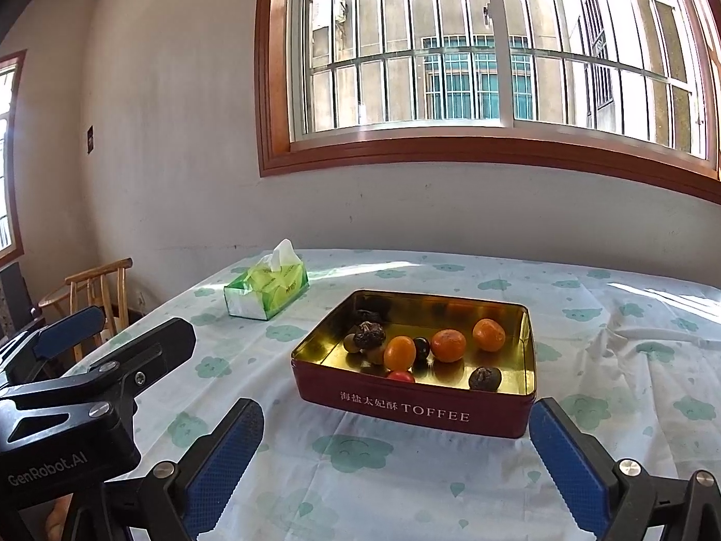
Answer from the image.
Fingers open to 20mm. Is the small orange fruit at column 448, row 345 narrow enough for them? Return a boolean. false
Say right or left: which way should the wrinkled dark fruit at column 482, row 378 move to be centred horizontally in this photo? left
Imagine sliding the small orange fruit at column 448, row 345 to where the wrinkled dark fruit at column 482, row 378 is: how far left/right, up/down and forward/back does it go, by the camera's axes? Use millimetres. 29 to the right, 29 down, 45 back
